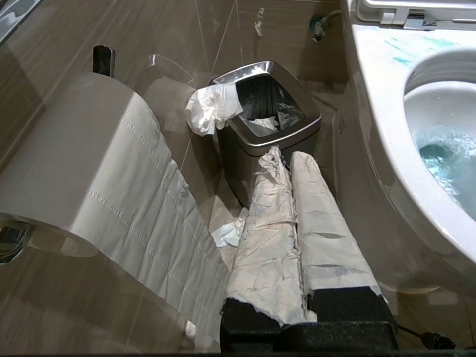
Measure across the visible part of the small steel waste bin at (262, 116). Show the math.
True size ~ 21.6 cm
Endpoints: (220, 152), (300, 85)
Size in pixels = sqrt((300 - 220)**2 + (152 - 85)**2) = 104 px
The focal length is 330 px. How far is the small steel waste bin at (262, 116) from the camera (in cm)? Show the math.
Distance from the camera = focal length * true size / size in pixels = 330 * 21.6 / 104 = 68.5 cm
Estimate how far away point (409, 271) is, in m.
0.543
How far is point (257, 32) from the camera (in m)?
0.990
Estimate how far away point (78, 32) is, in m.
0.283
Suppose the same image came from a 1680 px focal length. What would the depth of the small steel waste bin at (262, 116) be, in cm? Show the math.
Distance from the camera = focal length * true size / size in pixels = 1680 * 21.6 / 104 = 348.9 cm
